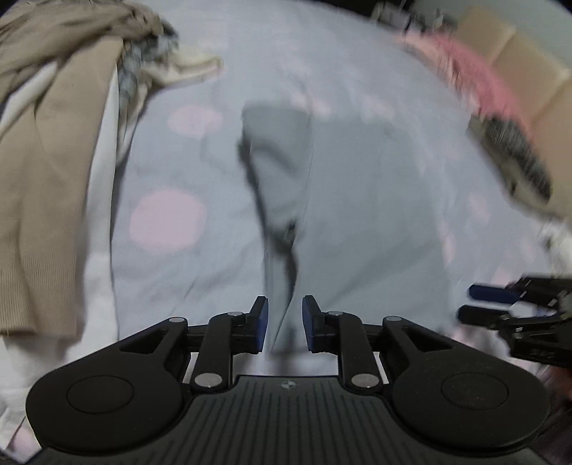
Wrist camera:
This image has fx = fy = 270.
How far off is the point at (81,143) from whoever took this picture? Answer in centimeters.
15.5 centimeters.
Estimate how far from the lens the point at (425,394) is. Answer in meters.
0.049 meters.
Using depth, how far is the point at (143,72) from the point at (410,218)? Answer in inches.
15.3 inches.
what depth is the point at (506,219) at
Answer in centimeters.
41.1 centimeters.
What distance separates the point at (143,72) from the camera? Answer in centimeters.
25.2 centimeters.
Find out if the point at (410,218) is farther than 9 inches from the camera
Yes.
